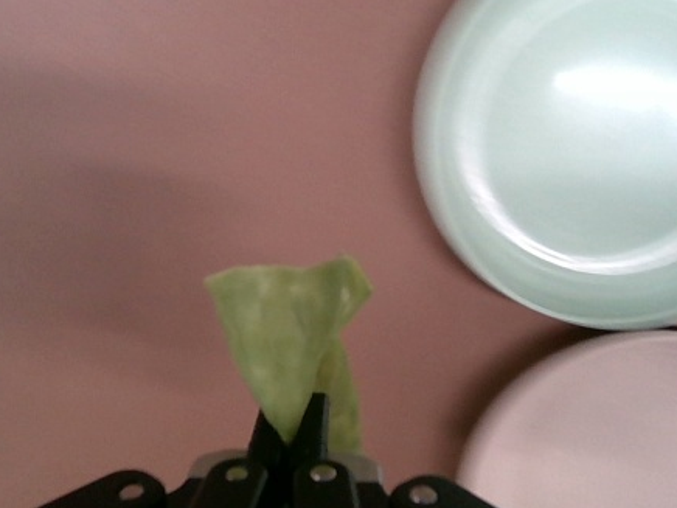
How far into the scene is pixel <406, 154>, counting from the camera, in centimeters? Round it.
~31 centimeters
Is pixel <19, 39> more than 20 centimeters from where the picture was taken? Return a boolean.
true
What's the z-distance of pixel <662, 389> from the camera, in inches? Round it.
~13 inches
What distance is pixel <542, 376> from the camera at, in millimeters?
~329 millimeters
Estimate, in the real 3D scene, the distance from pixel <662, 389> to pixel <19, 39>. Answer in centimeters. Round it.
~39 centimeters
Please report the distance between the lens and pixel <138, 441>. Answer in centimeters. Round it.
~37 centimeters
